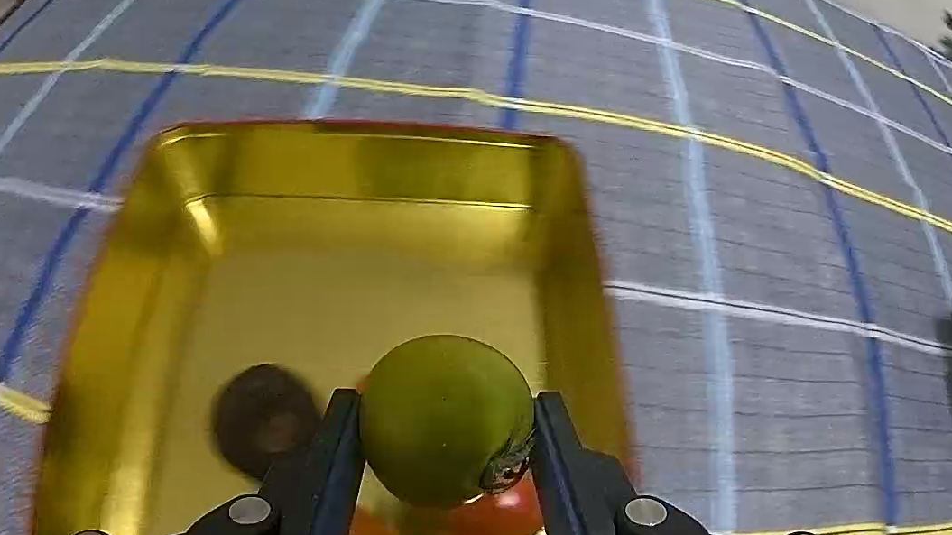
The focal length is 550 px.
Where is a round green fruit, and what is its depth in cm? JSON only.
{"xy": [443, 431], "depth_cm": 10.0}
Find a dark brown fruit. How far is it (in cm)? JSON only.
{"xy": [263, 418], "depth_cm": 16.5}
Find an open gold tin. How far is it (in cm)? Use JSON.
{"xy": [317, 228], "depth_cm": 23.9}
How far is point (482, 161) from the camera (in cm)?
22.7
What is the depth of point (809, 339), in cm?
22.4
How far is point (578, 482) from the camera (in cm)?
8.2
